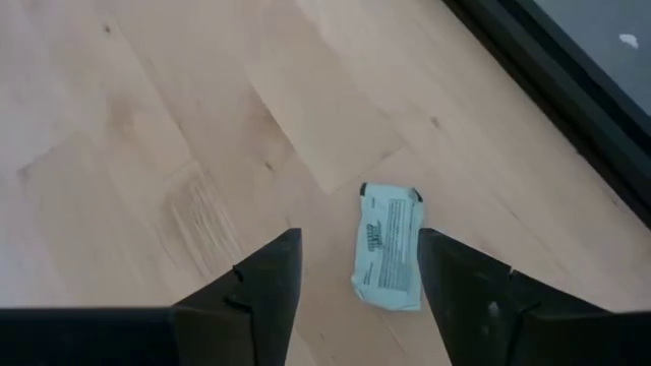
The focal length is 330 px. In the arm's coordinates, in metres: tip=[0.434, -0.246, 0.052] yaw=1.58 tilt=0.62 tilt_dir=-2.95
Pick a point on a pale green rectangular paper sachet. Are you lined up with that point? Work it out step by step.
Pale green rectangular paper sachet: pixel (388, 273)
Where the gripper would land, going straight down: (362, 250)
Gap right in the picture: about 0.011 m
Gap up in the picture: about -0.011 m
Picture right, in the arm's axes = (cos(yaw), sin(yaw)) = (cos(1.58), sin(1.58)) = (-0.009, 1.000)
Picture up, in the arm's axes = (-sin(yaw), cos(yaw)) = (-1.000, -0.009)
Move = gap right * picture right + gap up * picture up = 0.011 * (-0.009, 1.000) + (-0.011) * (-1.000, -0.009) = (0.011, 0.011) m
New position = tip + move = (0.434, -0.246) + (0.011, 0.011) = (0.445, -0.235) m
Distance to move = sqrt(0.011^2 + 0.011^2) = 0.016 m
Lined up (within 0.02 m)? 0.016 < 0.02, so yes
